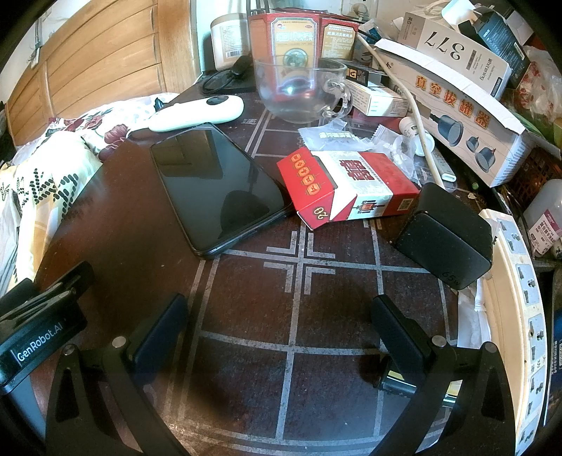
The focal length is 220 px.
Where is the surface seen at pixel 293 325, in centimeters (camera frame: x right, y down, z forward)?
(0.6, 4.3, 9.5)

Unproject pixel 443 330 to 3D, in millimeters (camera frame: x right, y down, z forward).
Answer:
(94, 56, 89)

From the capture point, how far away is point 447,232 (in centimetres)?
8.7

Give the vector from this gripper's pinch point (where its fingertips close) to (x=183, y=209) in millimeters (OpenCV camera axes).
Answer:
(-63, -52, 0)

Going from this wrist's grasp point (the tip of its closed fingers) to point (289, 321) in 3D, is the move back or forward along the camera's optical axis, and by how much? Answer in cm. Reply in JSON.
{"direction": "back", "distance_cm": 3.3}

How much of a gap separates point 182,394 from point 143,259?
8.1cm

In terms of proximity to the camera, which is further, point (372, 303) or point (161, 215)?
point (161, 215)

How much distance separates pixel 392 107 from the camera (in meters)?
0.193

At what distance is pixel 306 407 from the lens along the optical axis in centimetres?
7.2

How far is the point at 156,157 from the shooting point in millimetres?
163

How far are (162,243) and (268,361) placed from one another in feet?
0.299

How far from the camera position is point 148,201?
141mm

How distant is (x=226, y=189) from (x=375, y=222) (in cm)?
10.1

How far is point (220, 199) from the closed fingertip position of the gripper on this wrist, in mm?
71

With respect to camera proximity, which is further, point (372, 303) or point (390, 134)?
point (390, 134)

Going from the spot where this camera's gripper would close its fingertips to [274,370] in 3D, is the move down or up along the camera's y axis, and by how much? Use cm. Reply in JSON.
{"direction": "down", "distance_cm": 2.4}

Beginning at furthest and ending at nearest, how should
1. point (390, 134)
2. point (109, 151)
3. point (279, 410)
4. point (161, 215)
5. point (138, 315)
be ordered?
point (109, 151), point (390, 134), point (161, 215), point (138, 315), point (279, 410)

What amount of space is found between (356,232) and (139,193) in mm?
164

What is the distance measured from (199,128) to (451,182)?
26.2cm

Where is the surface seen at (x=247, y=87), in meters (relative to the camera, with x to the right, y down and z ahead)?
(-0.049, -0.222, 0.270)

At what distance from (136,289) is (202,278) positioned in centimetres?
4.2

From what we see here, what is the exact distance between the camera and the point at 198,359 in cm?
8.4

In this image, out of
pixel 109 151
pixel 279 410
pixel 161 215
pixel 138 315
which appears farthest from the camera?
pixel 109 151

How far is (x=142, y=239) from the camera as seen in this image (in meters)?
0.121

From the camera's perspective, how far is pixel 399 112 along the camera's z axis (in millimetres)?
201

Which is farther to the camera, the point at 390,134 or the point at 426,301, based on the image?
the point at 390,134

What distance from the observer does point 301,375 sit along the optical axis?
0.081 metres
